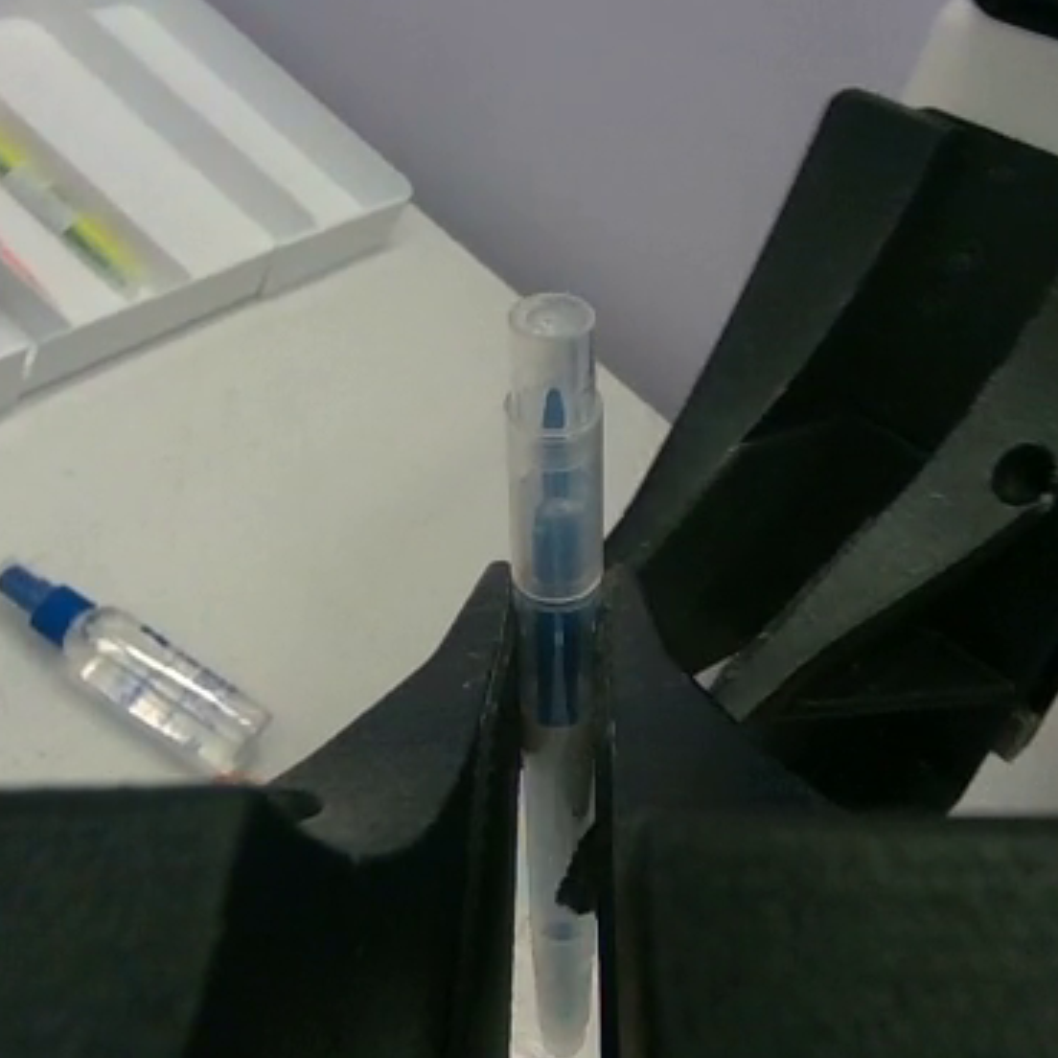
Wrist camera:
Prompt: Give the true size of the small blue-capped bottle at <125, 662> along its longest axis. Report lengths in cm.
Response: 13.0

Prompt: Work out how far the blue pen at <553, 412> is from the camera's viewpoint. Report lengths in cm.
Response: 10.2

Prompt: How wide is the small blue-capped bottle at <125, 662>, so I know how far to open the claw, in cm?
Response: 3.3

